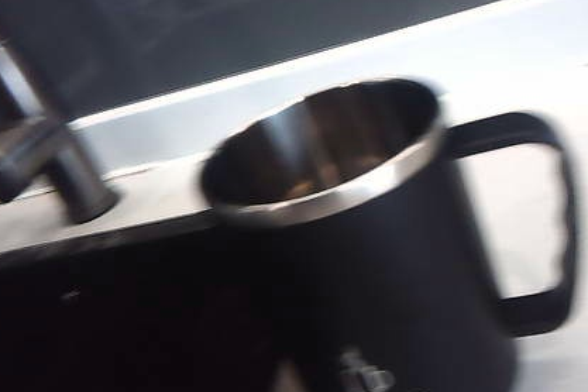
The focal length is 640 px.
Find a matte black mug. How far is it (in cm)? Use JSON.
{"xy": [341, 186], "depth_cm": 16.7}
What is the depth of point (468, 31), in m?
0.452
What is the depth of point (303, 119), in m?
0.226
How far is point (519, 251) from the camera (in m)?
0.297
